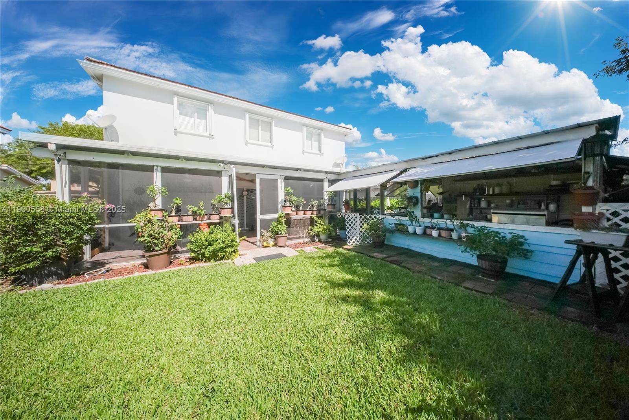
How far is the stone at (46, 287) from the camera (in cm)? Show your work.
Opposite edges: (34, 287), (54, 286)
Physical span ≈ 30.8 cm
Apparent span = sqrt((54 - 34)^2 + (287 - 286)^2) = 20 px
Focal length ≈ 170 px
Distance = focal length * physical span / apparent span = 170 * 30.8 / 20 = 261.8 cm
